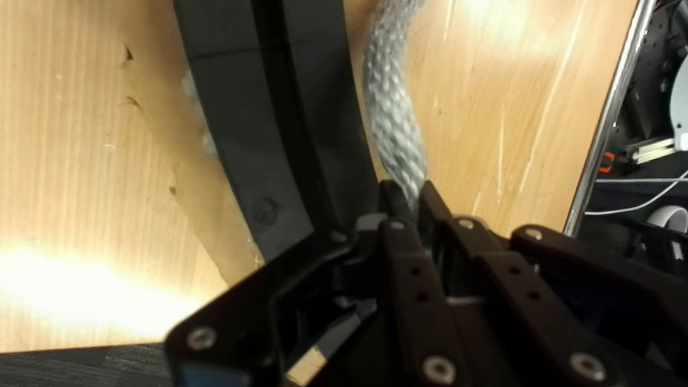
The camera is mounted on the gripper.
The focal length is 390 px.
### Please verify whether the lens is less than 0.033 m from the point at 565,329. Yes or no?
no

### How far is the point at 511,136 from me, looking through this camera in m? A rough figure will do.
about 0.32 m

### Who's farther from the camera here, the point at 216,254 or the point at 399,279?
the point at 216,254

